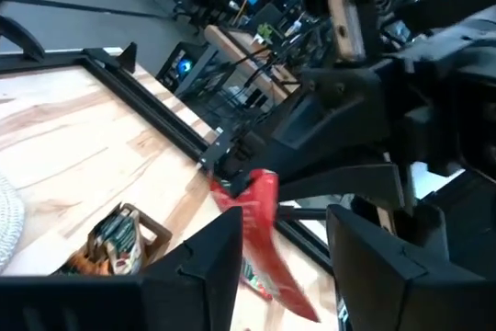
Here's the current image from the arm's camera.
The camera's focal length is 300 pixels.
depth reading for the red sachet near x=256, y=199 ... 0.123 m.
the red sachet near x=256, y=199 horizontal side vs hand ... Left.
